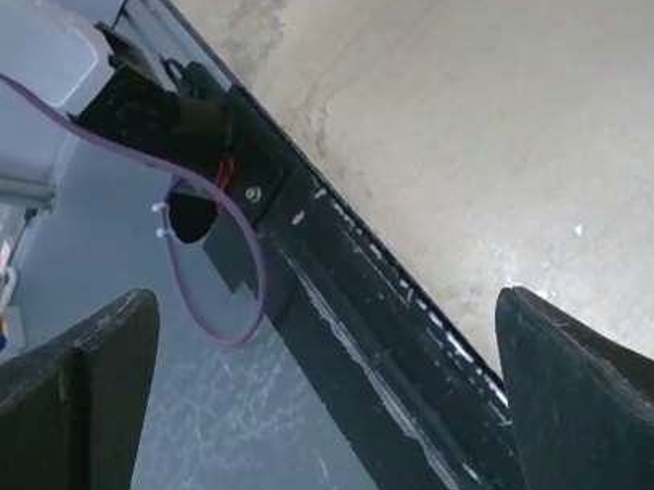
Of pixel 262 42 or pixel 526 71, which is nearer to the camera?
pixel 526 71

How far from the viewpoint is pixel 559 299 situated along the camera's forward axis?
1.287 feet

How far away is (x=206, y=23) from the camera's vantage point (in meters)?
0.690

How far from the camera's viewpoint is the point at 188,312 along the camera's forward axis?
2.098 ft

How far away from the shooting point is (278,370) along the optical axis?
0.543 m

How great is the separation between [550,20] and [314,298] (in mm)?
252

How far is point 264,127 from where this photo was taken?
59.0cm

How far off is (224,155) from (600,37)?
1.074ft

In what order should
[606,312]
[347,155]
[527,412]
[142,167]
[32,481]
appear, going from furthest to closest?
[142,167]
[347,155]
[606,312]
[527,412]
[32,481]

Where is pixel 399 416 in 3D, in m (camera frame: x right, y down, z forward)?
(0.047, 0.111, 0.455)

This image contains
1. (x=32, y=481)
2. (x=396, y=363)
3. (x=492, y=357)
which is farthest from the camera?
(x=396, y=363)

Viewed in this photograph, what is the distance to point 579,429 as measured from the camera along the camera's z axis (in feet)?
0.328

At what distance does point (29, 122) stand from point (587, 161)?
69.4 centimetres

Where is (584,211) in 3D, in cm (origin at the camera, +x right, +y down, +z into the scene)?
(14.4, -1.9, 38.8)

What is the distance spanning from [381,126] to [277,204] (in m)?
0.117

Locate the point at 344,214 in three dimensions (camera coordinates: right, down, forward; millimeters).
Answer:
(13, -23, 518)

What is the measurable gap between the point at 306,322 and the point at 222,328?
0.104 m

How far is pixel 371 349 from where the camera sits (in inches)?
18.94

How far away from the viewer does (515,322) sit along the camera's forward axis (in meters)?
0.135

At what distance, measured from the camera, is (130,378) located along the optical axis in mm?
128

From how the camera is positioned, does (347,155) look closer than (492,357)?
No

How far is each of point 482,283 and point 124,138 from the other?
29.3 cm
